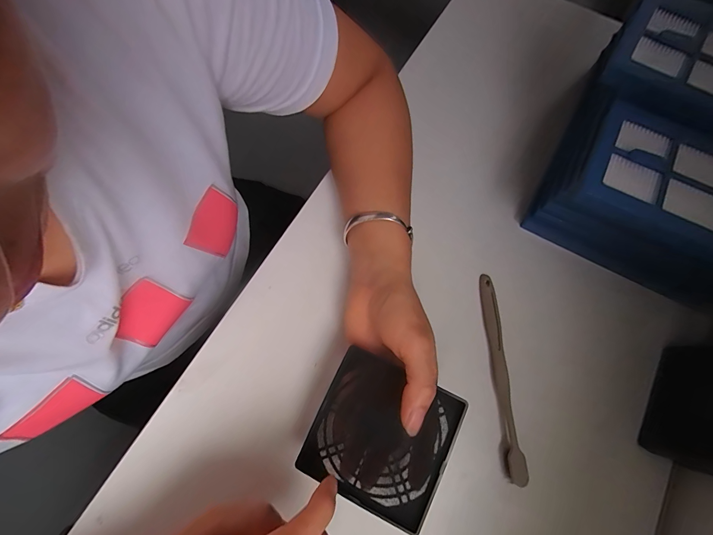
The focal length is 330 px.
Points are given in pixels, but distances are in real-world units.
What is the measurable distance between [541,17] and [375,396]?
56.7cm

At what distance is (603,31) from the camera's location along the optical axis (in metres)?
0.447

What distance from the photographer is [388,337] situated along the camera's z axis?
24.0 cm

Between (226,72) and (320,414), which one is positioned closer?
(226,72)

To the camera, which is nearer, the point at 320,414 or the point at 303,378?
the point at 320,414

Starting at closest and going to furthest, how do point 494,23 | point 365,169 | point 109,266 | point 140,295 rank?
1. point 109,266
2. point 140,295
3. point 365,169
4. point 494,23

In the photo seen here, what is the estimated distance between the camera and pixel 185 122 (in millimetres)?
213

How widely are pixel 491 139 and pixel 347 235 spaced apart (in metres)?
0.547

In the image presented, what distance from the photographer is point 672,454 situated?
26.1 centimetres

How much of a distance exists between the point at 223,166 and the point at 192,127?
57 millimetres

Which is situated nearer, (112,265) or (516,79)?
(112,265)

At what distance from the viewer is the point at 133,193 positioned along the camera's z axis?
0.214m

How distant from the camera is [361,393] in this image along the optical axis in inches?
10.04

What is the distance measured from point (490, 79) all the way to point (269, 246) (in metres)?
0.538

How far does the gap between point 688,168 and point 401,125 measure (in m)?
0.217

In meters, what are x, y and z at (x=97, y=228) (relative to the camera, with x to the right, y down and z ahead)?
(-0.164, -0.025, 0.210)

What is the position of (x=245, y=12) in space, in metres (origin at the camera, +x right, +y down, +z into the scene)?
(-0.064, -0.146, 0.190)

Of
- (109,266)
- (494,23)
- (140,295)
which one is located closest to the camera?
(109,266)

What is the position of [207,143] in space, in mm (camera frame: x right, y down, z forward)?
(-108, -90, 241)

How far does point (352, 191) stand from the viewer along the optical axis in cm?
33.0

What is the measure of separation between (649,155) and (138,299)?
0.406 metres

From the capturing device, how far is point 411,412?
0.718 ft

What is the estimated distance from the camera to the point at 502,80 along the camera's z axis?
65.2cm
